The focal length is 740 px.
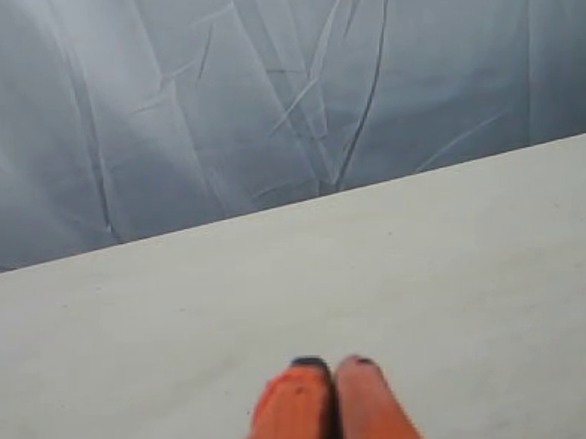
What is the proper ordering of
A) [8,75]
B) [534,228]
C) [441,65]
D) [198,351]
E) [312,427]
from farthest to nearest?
[441,65], [8,75], [534,228], [198,351], [312,427]

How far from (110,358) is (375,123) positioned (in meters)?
0.411

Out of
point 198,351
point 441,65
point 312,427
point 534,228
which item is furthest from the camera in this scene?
point 441,65

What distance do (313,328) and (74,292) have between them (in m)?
0.241

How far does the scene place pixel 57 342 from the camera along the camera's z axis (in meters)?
0.648

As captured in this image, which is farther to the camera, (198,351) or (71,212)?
(71,212)

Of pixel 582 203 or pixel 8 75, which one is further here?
pixel 8 75

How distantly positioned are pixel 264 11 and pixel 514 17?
275 millimetres

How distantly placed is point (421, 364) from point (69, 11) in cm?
48.3

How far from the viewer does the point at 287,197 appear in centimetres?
90.1

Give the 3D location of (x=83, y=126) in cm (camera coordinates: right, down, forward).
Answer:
(-22.5, -10.0, 80.7)

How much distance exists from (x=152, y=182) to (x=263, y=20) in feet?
0.747

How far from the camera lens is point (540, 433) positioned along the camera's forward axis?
490 mm

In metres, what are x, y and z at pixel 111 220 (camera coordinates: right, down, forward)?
(-0.211, 0.002, 0.874)

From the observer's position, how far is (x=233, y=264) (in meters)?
0.694

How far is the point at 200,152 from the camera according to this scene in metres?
0.850

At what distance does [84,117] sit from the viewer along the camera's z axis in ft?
2.633

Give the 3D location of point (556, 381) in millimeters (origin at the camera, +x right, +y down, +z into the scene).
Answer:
(188, 116, 522)

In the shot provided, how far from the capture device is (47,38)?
0.751 m

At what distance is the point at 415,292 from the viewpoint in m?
0.618

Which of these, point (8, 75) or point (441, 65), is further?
point (441, 65)

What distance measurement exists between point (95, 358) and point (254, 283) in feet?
0.481

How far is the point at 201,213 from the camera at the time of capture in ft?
2.939
